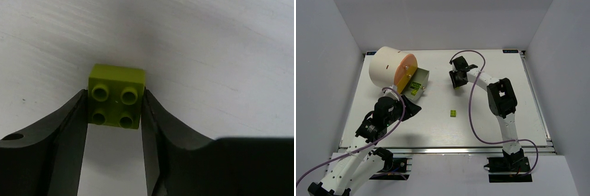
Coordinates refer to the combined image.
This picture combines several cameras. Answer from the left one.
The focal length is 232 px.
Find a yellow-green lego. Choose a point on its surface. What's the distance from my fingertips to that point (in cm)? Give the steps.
Where the fingertips would meet: pixel (115, 95), depth: about 14.9 cm
Yellow-green lego: pixel (116, 95), depth: about 13.3 cm
Forward = object depth - fingertip depth = 13.3 - 14.9 = -1.6 cm
Right of the fingertips: about 0.1 cm
Down from the fingertips: about -0.2 cm
Straight-line distance = sqrt(forward^2 + right^2 + down^2) = sqrt((-1.6)^2 + 0.1^2 + (-0.2)^2) = 1.6 cm
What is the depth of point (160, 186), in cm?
6.6
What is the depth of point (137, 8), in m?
0.131
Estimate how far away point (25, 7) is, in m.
0.134
